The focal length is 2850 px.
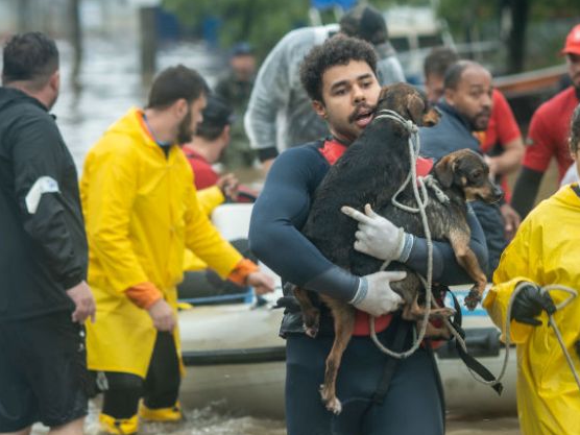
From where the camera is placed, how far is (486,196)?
8.96 m

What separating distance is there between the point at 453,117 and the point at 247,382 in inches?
81.2

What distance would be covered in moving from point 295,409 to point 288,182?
714 millimetres

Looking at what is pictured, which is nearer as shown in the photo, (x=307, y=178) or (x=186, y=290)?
(x=307, y=178)

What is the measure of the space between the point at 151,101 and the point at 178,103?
0.50ft

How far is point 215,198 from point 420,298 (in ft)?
28.1

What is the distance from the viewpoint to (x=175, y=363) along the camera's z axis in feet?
49.6

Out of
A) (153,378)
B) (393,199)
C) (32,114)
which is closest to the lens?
(393,199)

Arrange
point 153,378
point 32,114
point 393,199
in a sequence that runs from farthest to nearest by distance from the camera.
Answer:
point 153,378
point 32,114
point 393,199

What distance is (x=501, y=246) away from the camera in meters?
14.5

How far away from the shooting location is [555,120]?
15.5 meters

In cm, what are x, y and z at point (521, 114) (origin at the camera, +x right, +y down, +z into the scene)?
(352, -157, 4337)

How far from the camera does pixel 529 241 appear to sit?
9575 millimetres

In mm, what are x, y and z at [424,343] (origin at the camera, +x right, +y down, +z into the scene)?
(425, 400, 9035)

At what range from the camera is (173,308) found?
14910 mm

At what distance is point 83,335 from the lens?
1262 cm

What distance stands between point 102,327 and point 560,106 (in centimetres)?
308

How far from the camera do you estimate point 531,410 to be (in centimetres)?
946

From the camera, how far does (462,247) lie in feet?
29.1

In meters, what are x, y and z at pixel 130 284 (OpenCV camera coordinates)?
(-0.76, 0.32, 13.75)

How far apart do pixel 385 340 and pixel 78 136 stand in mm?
37601

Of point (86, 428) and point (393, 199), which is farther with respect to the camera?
point (86, 428)

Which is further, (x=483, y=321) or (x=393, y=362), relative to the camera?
(x=483, y=321)
